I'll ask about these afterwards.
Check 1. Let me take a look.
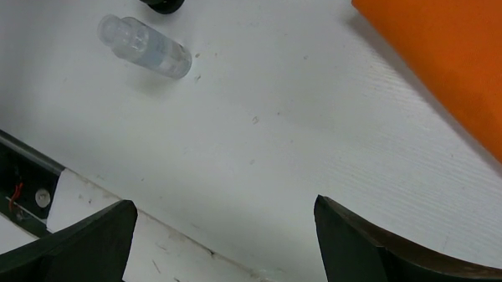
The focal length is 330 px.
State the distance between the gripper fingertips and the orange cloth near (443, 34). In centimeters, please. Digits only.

23.8

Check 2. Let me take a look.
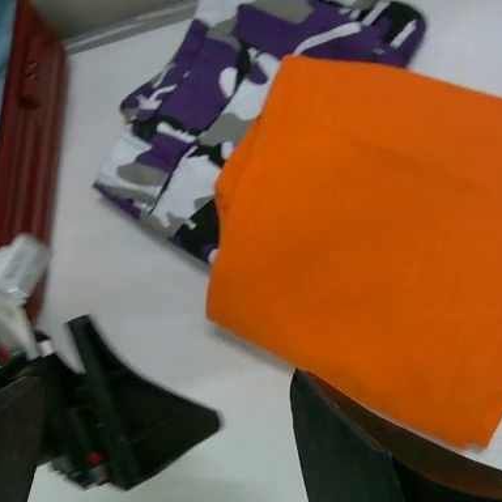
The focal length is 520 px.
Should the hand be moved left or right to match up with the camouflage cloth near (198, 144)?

right

